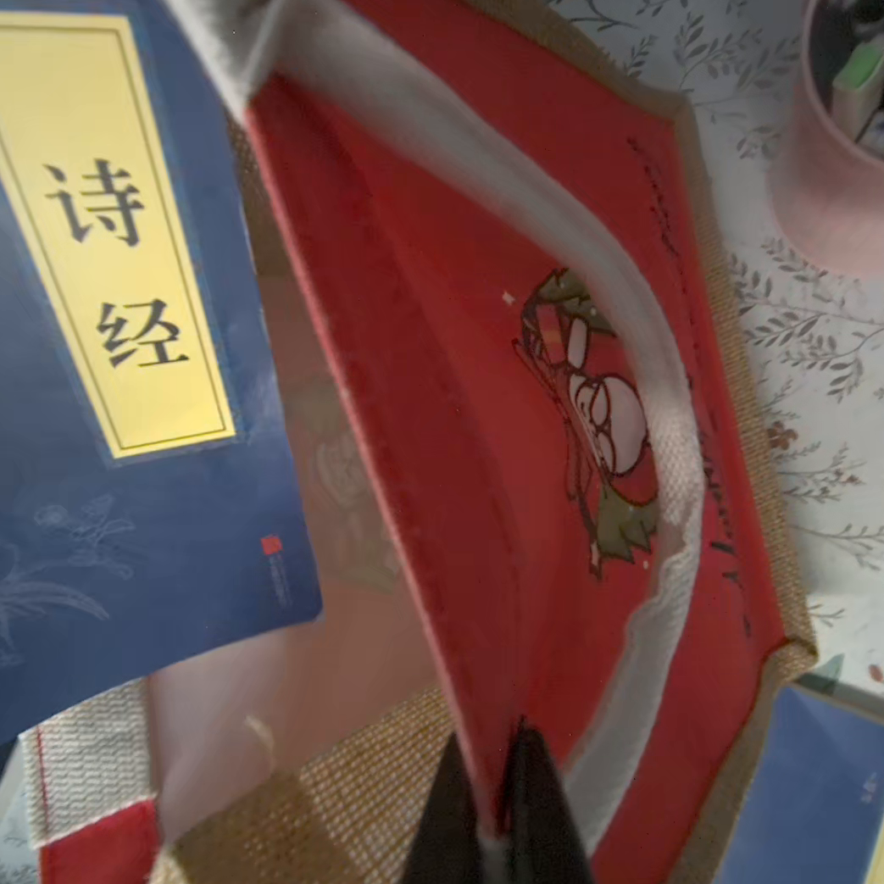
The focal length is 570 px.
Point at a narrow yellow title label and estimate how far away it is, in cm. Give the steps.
Position in the image: (51, 71)
Edge pixels: (27, 243), (172, 190)
Size in the image = sqrt((172 - 27)^2 + (243 - 190)^2) = 154 px
Real size ≈ 2.9 cm
Depth = focal length * real size / size in the image = 570 * 2.9 / 154 = 10.7 cm
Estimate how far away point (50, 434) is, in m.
0.133
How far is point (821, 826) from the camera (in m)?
0.285
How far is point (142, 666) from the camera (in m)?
0.168
